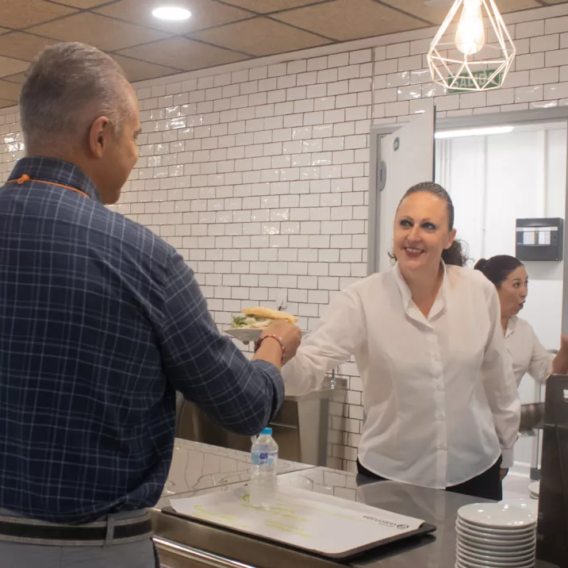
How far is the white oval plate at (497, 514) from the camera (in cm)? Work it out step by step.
Endpoints: (457, 514), (537, 514)
Real size ≈ 14.1 cm
Size in the image = 537 - 457 = 80 px
Focal length ≈ 840 px
Distance = focal length * real size / size in the image = 840 * 14.1 / 80 = 148.1 cm
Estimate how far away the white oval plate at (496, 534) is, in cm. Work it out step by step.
Endpoints: (456, 531), (536, 534)
Real size ≈ 13.9 cm
Size in the image = sqrt((536 - 456)^2 + (534 - 531)^2) = 80 px
Distance = focal length * real size / size in the image = 840 * 13.9 / 80 = 145.9 cm
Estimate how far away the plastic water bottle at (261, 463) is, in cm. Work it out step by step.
Endpoints: (265, 427), (261, 508)
Real size ≈ 20.4 cm
Size in the image = sqrt((265 - 261)^2 + (508 - 427)^2) = 81 px
Distance = focal length * real size / size in the image = 840 * 20.4 / 81 = 211.6 cm
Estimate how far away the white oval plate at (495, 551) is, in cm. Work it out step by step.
Endpoints: (456, 551), (535, 552)
Real size ≈ 13.7 cm
Size in the image = sqrt((535 - 456)^2 + (552 - 551)^2) = 79 px
Distance = focal length * real size / size in the image = 840 * 13.7 / 79 = 145.7 cm
